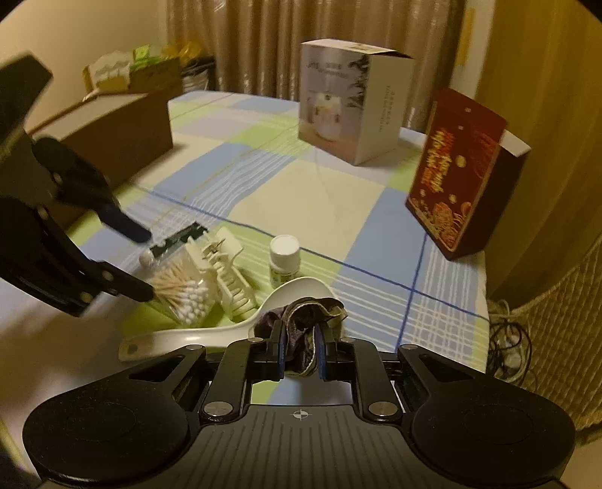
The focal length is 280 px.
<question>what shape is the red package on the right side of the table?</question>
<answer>it's a rectangular box shape.</answer>
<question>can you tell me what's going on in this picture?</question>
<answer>a black robot gripper is over a table with a checked cloth, where a big white spoon, a small bottle, cotton swabs and some boxes are set out, with another black robot arm reaching in from the left.</answer>
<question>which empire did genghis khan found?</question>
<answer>he founded the mongol empire.</answer>
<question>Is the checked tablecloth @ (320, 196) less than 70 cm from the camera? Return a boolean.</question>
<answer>true</answer>
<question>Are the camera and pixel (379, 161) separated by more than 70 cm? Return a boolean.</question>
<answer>false</answer>
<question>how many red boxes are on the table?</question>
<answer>just one</answer>
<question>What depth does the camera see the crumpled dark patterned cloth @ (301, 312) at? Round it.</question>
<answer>about 12 cm</answer>
